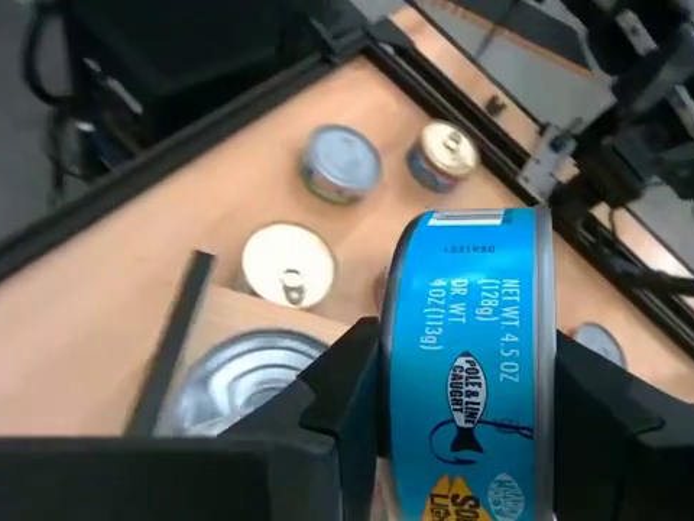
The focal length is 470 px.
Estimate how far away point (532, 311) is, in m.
0.086
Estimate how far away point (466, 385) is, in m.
0.084
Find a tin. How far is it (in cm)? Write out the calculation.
Location: (470, 298)
Edges: (386, 363), (554, 363)
Apparent size = 554 - 386 = 168 px
True size ≈ 3.0 cm
Depth = focal length · true size / apparent size = 470 · 3.0 / 168 = 8.4 cm
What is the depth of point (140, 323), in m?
0.375
